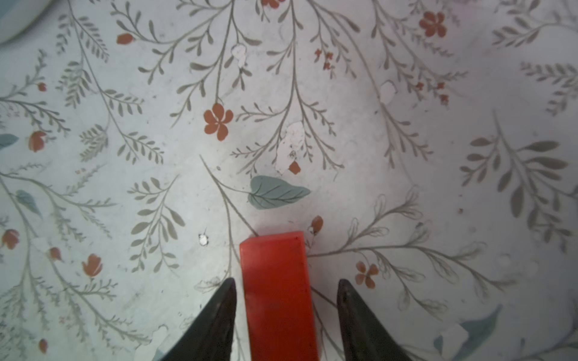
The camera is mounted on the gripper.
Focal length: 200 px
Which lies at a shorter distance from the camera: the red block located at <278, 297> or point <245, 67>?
The red block located at <278, 297>.
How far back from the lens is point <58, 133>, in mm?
124 mm.
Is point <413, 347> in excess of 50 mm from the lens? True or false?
True.
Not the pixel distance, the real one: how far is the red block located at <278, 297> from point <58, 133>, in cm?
16 cm.
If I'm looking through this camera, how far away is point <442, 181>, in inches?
4 in.
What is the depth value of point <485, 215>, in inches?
4 in.
